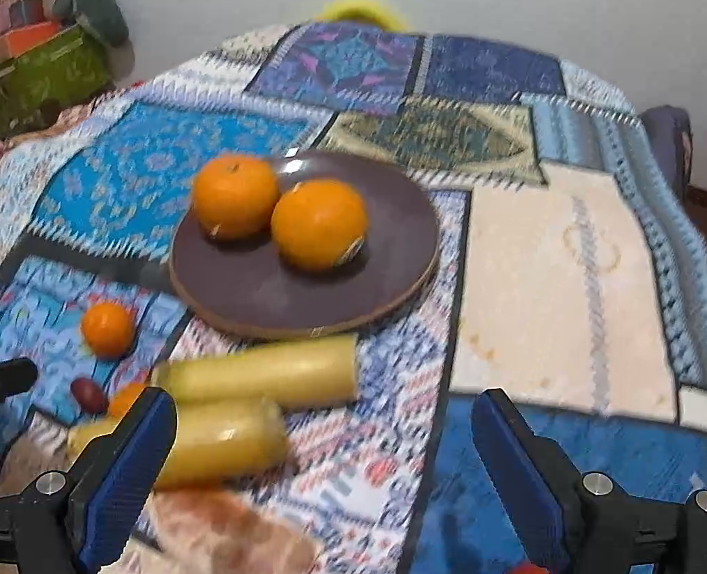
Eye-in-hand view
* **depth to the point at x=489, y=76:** 0.527 m.
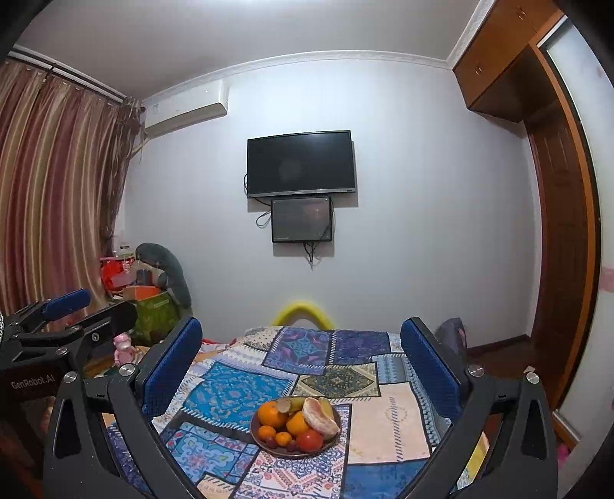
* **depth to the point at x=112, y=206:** 1.605 m.
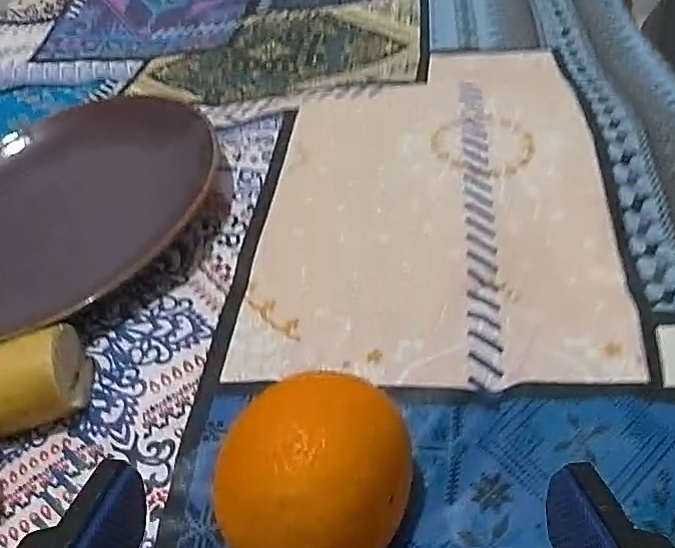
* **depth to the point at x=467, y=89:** 0.359 m.
